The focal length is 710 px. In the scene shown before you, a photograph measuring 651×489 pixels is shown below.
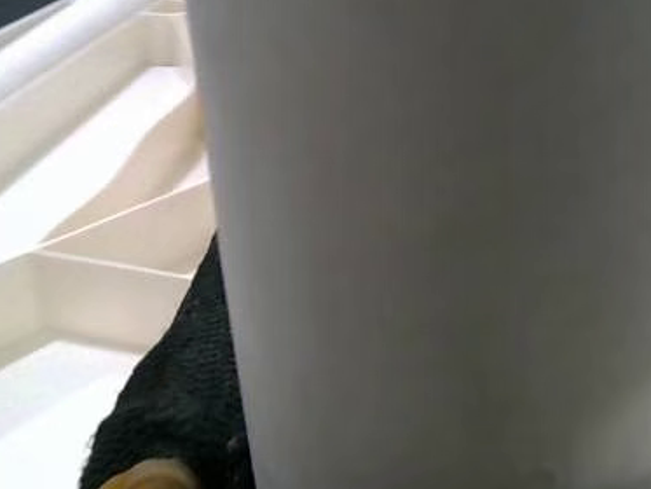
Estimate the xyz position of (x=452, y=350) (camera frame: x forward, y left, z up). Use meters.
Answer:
(0.054, -0.010, -0.008)

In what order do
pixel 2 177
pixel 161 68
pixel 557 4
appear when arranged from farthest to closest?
pixel 161 68 → pixel 2 177 → pixel 557 4

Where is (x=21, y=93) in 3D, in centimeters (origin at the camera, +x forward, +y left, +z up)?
(35.9, 15.1, 7.6)

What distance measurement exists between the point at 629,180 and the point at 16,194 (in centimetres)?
32.4

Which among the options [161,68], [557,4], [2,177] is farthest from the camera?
[161,68]

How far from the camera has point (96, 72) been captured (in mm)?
409

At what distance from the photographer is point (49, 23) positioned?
1.359 ft

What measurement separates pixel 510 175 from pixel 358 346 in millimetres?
18

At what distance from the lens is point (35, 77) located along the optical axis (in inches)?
14.75

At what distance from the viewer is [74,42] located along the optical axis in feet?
1.34

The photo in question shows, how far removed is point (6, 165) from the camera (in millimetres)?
342

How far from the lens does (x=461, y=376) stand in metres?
0.06

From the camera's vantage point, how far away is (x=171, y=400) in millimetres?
64

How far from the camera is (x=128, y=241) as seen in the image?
282 millimetres

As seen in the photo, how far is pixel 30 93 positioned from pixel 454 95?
35.9cm

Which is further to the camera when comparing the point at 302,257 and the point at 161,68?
the point at 161,68

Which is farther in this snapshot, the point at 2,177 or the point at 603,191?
the point at 2,177

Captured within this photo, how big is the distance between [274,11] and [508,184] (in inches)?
0.80

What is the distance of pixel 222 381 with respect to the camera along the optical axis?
0.215 feet

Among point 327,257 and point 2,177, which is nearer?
point 327,257

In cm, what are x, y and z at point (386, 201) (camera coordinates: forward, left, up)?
(5.0, -0.5, 0.3)

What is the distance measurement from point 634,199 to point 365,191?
1.9cm

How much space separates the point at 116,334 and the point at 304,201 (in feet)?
0.77
